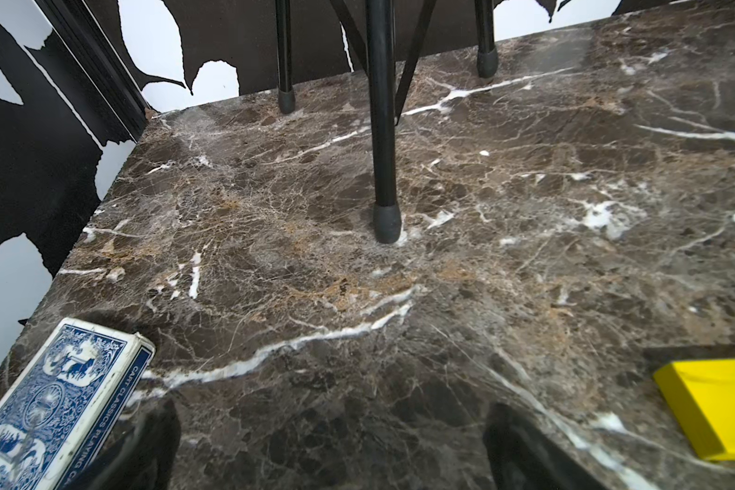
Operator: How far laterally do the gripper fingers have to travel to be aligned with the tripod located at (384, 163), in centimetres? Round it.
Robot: Right by 3 cm
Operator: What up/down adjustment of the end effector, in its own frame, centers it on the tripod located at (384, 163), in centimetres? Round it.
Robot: Up by 4 cm
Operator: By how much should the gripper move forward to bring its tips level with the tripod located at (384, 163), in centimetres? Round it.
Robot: 12 cm
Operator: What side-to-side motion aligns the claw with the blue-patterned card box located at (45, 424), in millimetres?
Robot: Left by 142 mm
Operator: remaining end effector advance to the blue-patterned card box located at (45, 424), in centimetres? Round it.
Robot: 4 cm
